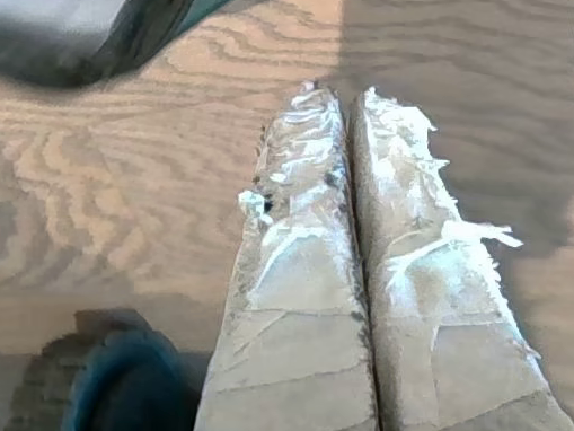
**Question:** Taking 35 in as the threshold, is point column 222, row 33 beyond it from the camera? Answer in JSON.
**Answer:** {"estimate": false}

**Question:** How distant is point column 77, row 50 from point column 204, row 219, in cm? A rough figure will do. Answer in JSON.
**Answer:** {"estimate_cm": 27}

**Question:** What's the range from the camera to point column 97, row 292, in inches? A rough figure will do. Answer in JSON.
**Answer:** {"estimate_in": 22}

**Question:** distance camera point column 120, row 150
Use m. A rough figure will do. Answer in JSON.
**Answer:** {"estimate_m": 0.46}

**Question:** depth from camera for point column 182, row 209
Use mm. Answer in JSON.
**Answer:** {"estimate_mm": 478}

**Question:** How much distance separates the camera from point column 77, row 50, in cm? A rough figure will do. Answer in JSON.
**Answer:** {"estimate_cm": 22}

